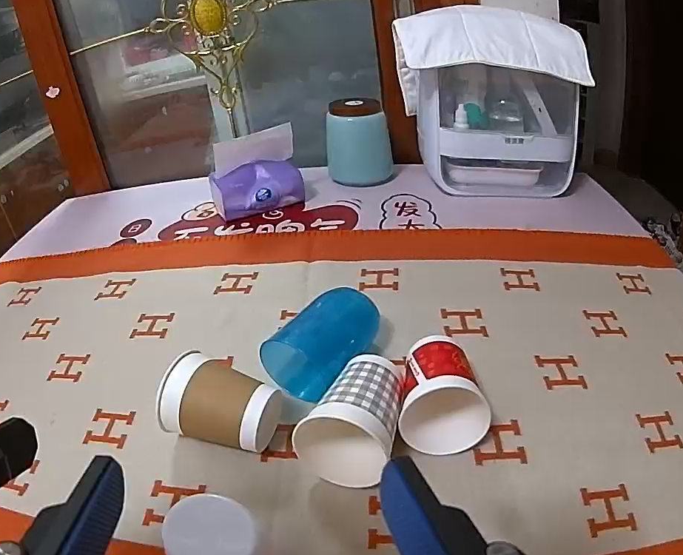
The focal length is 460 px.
The spot at pixel (221, 483) has a depth from the camera of 31 cm.
When the spot at pixel (456, 322) and the spot at pixel (88, 297) are compared by distance to the camera, the closer is the spot at pixel (456, 322).
The spot at pixel (49, 549) has a depth from the camera of 6 cm.
The distance from the camera to the spot at pixel (35, 117) comes out to 86 cm.
Between the spot at pixel (1, 254) and the spot at pixel (542, 466), the distance is 179 cm.
